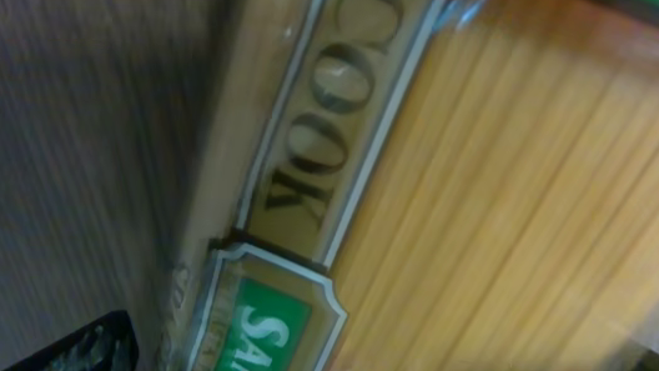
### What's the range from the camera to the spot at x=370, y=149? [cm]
Roughly 6.0 cm from the viewpoint.

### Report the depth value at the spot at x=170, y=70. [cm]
Depth: 8.3 cm.

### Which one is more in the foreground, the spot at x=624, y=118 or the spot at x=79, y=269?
That's the spot at x=624, y=118.

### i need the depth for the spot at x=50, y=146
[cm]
I'd say 9.4 cm.

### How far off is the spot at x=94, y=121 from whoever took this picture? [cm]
Its depth is about 9.0 cm.

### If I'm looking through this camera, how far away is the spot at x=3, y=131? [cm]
9.4 cm.

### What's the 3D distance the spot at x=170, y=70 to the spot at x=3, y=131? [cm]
It comes to 4.4 cm.

